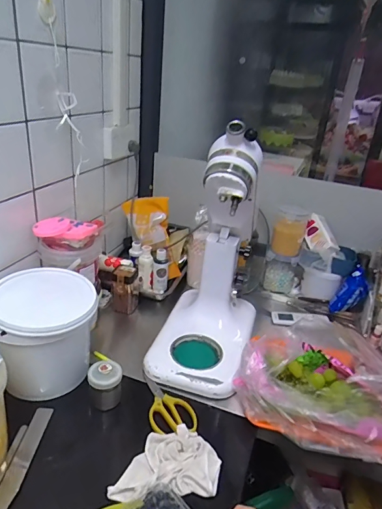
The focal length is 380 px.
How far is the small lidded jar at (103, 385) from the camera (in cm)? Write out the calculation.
Opposite edges: (105, 359), (105, 411)
Actual size ≈ 10.6 cm
Size in pixels = 411 − 359 = 52 px
Depth = focal length × actual size / size in pixels = 380 × 10.6 / 52 = 77.5 cm
